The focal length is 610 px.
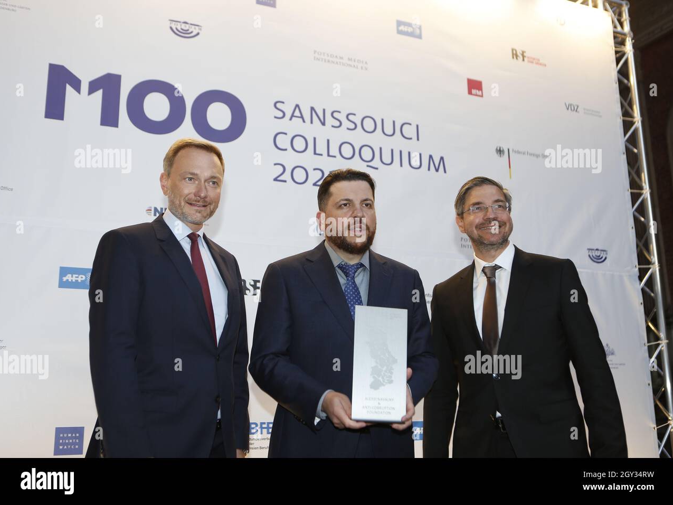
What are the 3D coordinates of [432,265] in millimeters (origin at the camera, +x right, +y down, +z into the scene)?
(764, 103, 4870)

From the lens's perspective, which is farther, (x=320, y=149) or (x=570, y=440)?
(x=320, y=149)

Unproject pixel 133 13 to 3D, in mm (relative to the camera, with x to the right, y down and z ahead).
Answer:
(-1419, -1669, 4264)

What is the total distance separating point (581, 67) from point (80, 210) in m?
4.77

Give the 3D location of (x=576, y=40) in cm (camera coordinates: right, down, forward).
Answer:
(235, -207, 596)

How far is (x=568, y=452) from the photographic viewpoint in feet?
9.01

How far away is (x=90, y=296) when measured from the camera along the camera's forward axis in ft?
7.92

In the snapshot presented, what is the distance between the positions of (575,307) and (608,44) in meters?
4.27

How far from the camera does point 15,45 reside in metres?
3.91

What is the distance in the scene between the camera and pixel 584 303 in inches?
117

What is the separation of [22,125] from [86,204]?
2.01 feet

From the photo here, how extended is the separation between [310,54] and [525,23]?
229 cm

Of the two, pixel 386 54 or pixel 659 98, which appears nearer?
pixel 386 54

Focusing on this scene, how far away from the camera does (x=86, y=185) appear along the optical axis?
392cm

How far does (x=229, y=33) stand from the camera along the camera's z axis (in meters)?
4.53

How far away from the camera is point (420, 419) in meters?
4.65

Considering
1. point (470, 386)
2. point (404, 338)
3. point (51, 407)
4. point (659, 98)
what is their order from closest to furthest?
point (404, 338), point (470, 386), point (51, 407), point (659, 98)

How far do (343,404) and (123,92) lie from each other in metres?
2.84

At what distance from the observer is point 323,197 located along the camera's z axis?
2.93 meters

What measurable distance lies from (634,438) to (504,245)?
306 centimetres

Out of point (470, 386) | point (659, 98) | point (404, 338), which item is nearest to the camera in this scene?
point (404, 338)

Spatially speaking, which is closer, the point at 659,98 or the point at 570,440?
the point at 570,440

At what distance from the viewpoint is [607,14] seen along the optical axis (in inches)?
245
